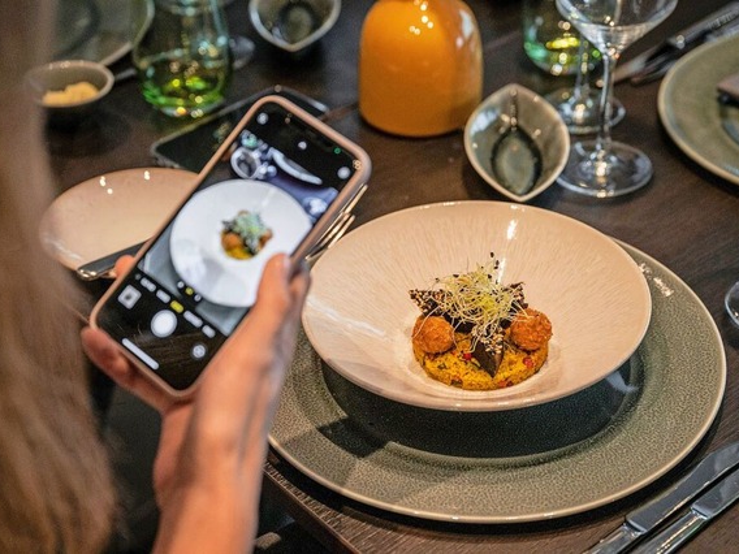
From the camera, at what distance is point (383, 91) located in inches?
45.2

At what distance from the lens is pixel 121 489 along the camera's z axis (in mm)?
1212

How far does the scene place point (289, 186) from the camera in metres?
0.81

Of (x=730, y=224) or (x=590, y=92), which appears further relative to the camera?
(x=590, y=92)

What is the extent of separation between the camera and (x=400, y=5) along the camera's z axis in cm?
113

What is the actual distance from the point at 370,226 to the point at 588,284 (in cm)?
19

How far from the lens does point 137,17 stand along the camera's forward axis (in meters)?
1.23

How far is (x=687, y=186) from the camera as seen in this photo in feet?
3.53

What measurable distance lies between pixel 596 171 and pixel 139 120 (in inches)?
20.2

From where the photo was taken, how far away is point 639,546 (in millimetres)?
703

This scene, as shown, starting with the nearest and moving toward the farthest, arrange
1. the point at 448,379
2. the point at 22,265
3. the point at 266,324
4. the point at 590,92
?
the point at 22,265 < the point at 266,324 < the point at 448,379 < the point at 590,92

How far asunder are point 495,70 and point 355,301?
0.51 metres

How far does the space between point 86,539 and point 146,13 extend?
2.45 ft

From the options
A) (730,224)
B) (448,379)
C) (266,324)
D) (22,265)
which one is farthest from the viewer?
(730,224)

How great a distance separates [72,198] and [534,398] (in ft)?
1.78

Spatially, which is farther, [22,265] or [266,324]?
[266,324]

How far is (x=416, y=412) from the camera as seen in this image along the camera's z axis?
2.64 feet

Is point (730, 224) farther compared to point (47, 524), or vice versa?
point (730, 224)

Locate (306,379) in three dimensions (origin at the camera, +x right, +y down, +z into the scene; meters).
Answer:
(-0.05, 0.08, 0.84)

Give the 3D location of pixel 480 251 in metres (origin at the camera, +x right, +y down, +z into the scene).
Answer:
(0.10, -0.02, 0.93)

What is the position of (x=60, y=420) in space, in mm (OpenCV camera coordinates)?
(-185, 86, 638)

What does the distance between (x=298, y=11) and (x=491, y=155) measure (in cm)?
38

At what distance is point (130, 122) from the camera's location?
3.94 ft
